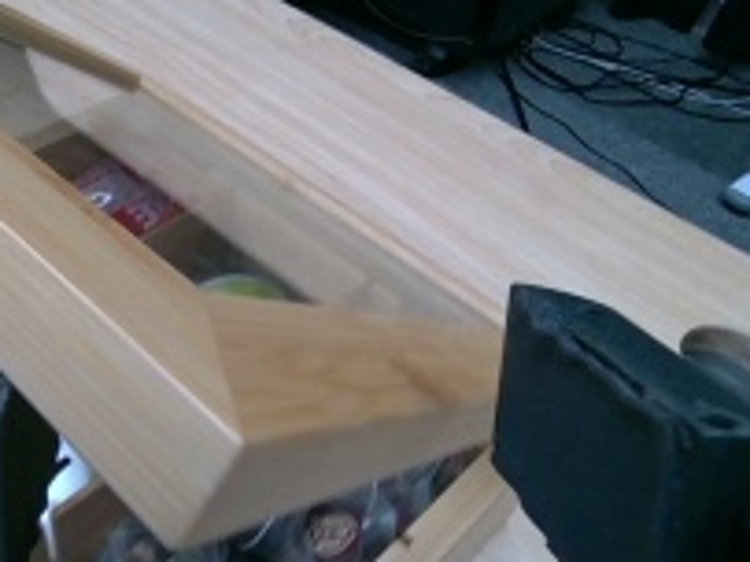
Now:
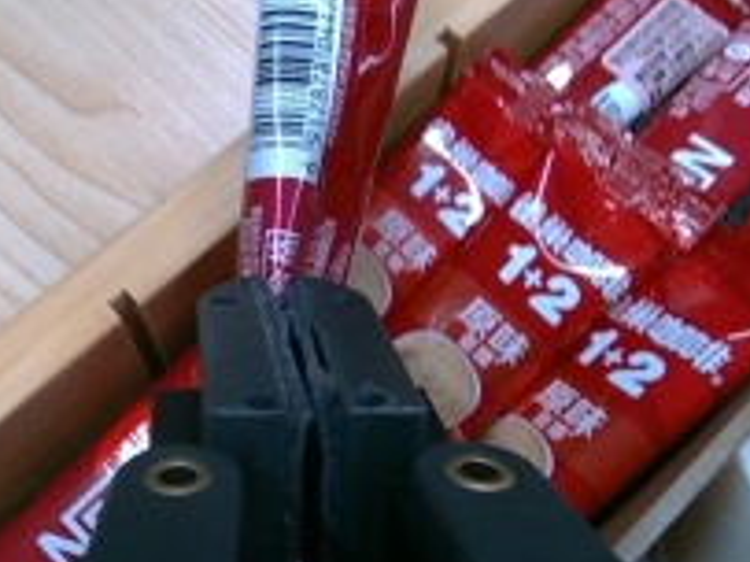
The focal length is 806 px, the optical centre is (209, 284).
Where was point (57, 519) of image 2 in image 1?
out of view
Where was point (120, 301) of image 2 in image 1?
out of view
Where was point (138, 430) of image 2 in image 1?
out of view
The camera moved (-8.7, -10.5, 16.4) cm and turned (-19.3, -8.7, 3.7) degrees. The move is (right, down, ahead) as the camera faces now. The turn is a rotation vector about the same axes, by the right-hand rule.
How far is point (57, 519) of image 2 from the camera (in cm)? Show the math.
In image 1: out of view, so can't triangulate
Estimated depth ≈ 12.7 cm
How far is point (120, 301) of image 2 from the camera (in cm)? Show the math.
In image 1: out of view, so can't triangulate
Estimated depth ≈ 12.1 cm
